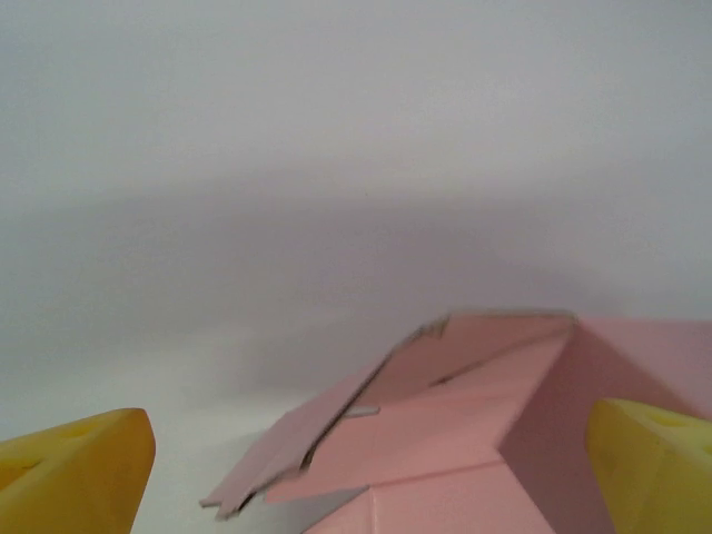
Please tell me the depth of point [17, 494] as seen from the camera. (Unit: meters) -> About 0.062 m.
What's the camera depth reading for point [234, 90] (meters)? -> Depth: 0.324 m.
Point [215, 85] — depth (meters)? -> Looks like 0.323 m.
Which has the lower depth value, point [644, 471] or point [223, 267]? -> Point [644, 471], it seems.
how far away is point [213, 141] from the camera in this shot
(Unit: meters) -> It's 0.305 m away.
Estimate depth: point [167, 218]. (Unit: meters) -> 0.279 m from the camera.
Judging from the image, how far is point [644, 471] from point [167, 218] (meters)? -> Looks like 0.273 m.
